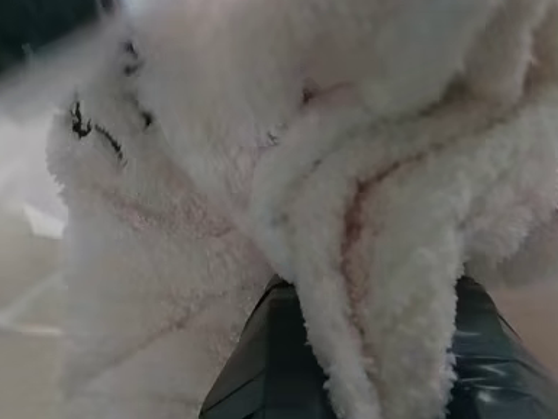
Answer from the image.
What's the camera depth reading for pixel x=209, y=21? 7.3 centimetres
When you look at this photo, can you tell me which of the two, the towel at x=373, y=200 or pixel x=180, y=267, is positioned farther away from the camera that took it? pixel x=180, y=267
How far is pixel x=307, y=250 from where the picture was taken? 6.4 centimetres
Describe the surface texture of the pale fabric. Soft, fuzzy and plush
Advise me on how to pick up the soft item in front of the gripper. Pinch a raised fold between the fingers and lift slowly so the fabric doesn't slip out.
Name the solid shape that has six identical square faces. A cube
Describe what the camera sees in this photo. A pale, fluffy cloth fills most of the view, hanging in folds with some dark marks and reddish-brown shading. Two dark, shiny gripper fingers reach up from the bottom edge and press into it. The background at the left is blurry, with light surfaces and a dark patch in the top corner.
